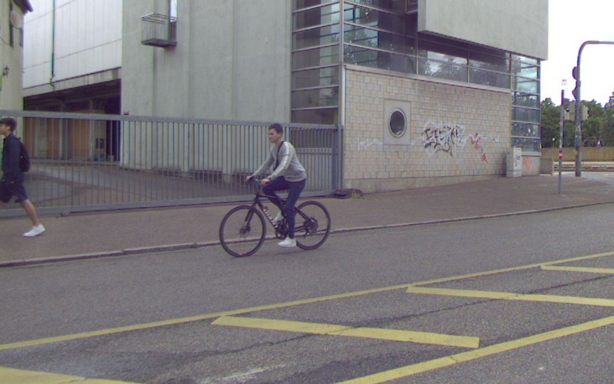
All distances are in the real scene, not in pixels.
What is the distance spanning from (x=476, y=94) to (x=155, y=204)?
13.5 metres

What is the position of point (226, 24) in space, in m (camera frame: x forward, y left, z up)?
(21.17, 2.84, 5.76)

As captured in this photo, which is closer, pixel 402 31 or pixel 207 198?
pixel 207 198

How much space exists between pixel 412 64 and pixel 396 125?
2122 mm

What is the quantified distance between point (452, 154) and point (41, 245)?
1536cm

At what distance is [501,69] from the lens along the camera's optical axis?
76.1 feet

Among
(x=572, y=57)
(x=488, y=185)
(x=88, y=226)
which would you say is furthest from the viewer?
(x=572, y=57)

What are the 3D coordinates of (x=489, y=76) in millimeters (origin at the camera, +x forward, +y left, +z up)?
(22835, -7192, 4337)

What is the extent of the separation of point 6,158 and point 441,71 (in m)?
14.7

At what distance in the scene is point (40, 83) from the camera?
4061 cm

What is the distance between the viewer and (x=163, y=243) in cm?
949

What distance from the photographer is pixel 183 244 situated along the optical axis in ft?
31.0

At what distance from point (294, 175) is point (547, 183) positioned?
41.6ft

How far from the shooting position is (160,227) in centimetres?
1070

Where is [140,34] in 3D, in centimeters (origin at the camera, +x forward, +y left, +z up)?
(2618, 722, 662)

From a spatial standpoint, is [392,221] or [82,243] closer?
[82,243]

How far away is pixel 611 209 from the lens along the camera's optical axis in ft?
40.7

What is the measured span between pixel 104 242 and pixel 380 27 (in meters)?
12.0

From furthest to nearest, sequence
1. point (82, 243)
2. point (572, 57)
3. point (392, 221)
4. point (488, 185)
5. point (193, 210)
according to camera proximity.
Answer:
1. point (572, 57)
2. point (488, 185)
3. point (193, 210)
4. point (392, 221)
5. point (82, 243)

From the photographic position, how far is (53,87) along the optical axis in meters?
41.1

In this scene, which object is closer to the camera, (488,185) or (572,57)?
(488,185)

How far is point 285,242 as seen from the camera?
347 inches

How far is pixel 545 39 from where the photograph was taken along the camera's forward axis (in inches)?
917
